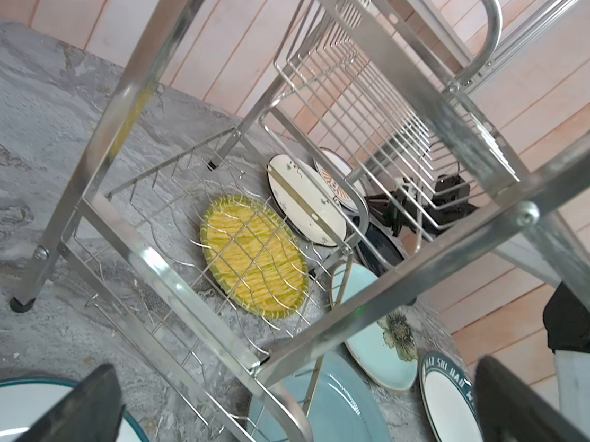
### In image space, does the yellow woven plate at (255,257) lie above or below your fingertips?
above

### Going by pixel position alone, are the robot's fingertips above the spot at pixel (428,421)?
yes

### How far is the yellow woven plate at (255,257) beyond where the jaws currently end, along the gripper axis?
329 mm

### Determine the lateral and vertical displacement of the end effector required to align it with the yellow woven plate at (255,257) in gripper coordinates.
left: 51 mm, down: 224 mm

